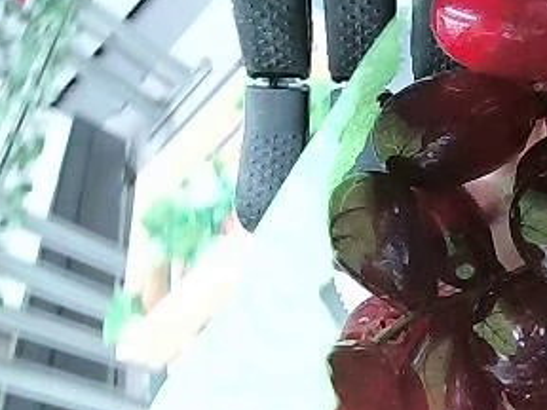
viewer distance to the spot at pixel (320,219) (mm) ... 83
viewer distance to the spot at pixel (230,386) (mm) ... 83
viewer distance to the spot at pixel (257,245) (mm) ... 86
